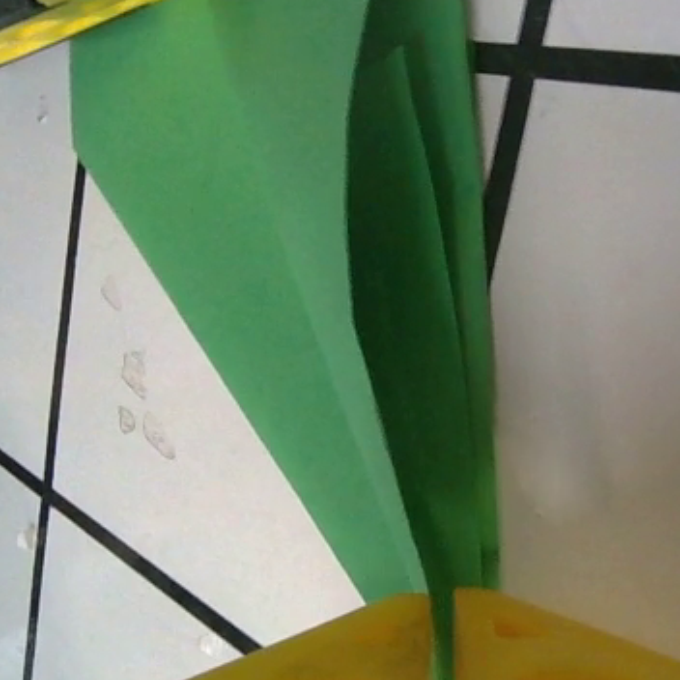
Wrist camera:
Seen from the hand camera, aiming at the green paper at pixel (x=277, y=128) calls for a shift up.
Looking down the gripper's axis, the fingertips are behind the green paper at pixel (x=277, y=128) by 0.048 m.
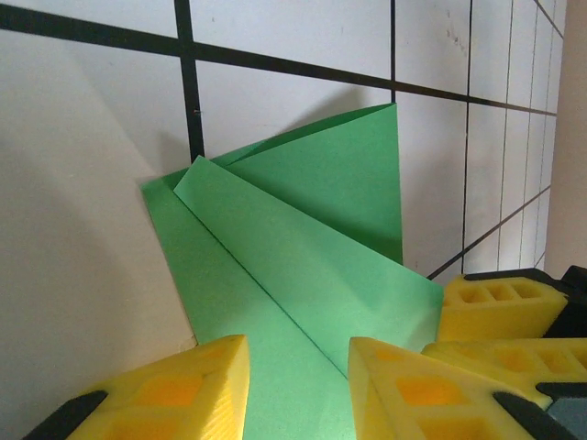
Seen from the hand camera, aiming at the green paper at pixel (x=298, y=394) calls for a shift down.
Looking down the gripper's axis, the fingertips are behind the green paper at pixel (x=298, y=394) by 0.015 m.
